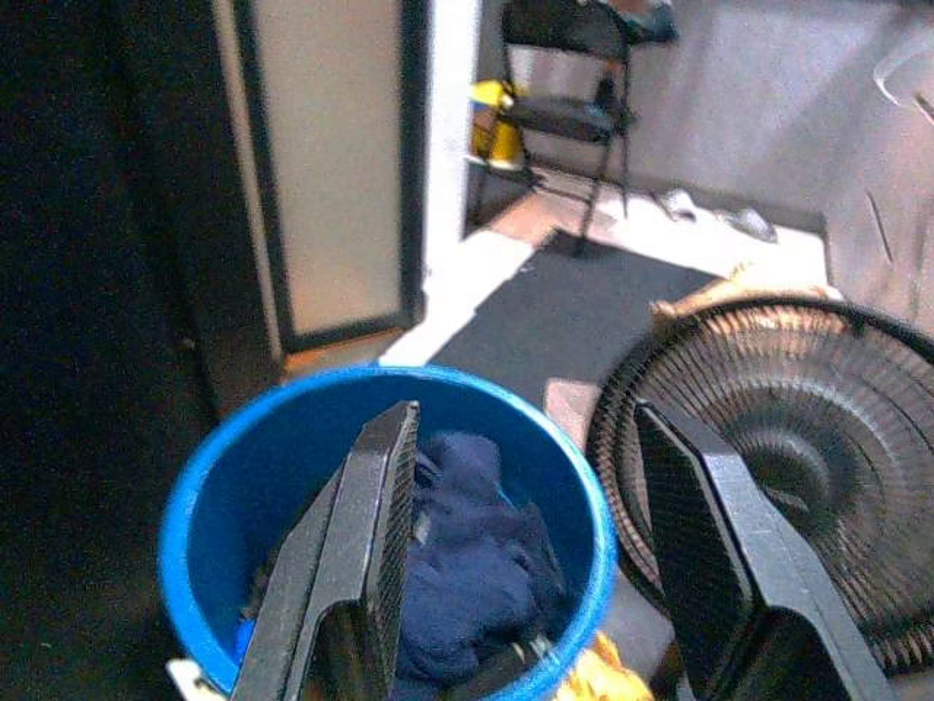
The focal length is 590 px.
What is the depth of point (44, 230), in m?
0.399
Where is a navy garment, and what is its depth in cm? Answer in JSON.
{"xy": [485, 584], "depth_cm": 42.6}
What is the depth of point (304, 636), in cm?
6.6
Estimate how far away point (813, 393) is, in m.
0.475
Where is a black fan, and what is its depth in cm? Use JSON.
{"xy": [815, 386], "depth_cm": 47.4}
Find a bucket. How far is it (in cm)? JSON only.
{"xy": [273, 453], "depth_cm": 49.6}
